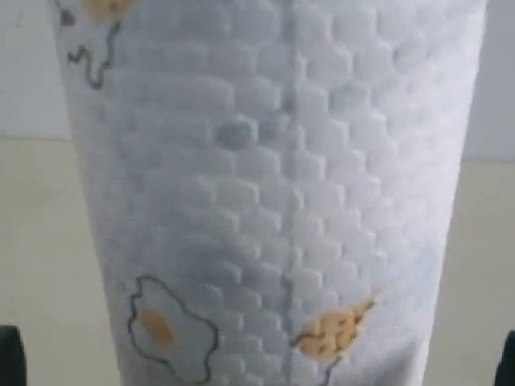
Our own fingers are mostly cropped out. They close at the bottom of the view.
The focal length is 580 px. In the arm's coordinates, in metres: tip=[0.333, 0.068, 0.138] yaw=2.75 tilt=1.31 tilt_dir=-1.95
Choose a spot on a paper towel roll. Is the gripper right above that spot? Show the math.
Paper towel roll: at (269, 104)
Where the gripper would land: (266, 368)
Offset right in the image ≈ 0.002 m
Offset up in the image ≈ -0.003 m
Image right, in the arm's axes = (cos(yaw), sin(yaw)) = (cos(2.75), sin(2.75)) = (-0.924, 0.382)
Image up, in the arm's axes = (-sin(yaw), cos(yaw)) = (-0.382, -0.924)
Move = offset right × image right + offset up × image up = 0.002 × (-0.924, 0.382) + (-0.003) × (-0.382, -0.924) = (-0.001, 0.004) m
New position = tip + move = (0.333, 0.068) + (-0.001, 0.004) = (0.332, 0.072) m
Distance to move = √((-0.001)² + 0.004²) = 0.004 m
Lined up (within 0.02 m)? 0.004 < 0.02, so yes
